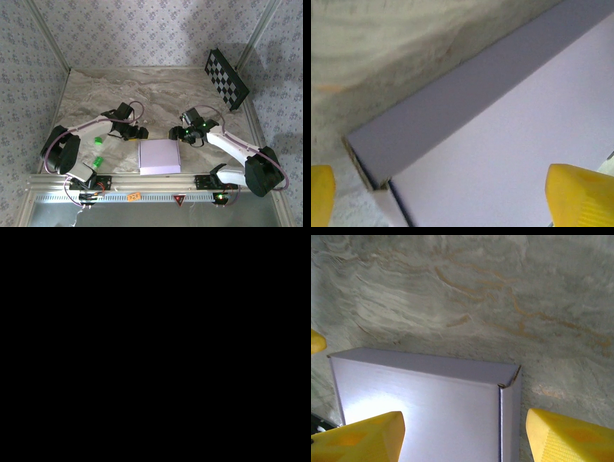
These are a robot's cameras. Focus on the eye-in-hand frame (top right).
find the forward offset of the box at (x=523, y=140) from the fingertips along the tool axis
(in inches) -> approximately 2.0 inches
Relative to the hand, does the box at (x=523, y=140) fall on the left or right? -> right
